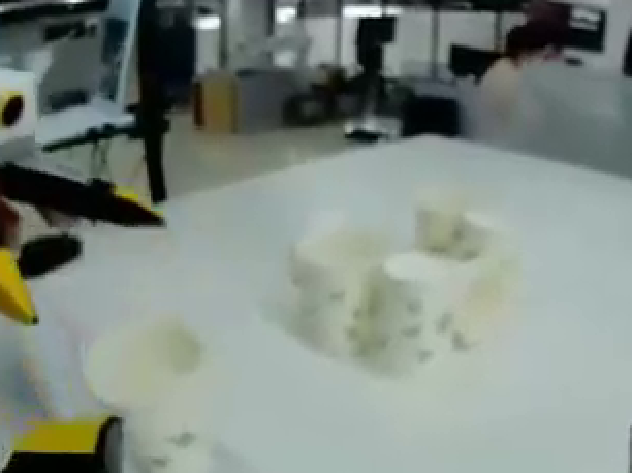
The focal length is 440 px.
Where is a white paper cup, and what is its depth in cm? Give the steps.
Position in the image: (412, 321)
Edges: (373, 308), (453, 318)
Apparent size = √((453 − 373)² + (318 − 308)²) = 81 px
True size ≈ 6.1 cm
Distance = focal length × true size / apparent size = 440 × 6.1 / 81 = 33.1 cm
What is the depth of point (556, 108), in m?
1.072
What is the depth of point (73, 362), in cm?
30.5
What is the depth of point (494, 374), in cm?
32.9
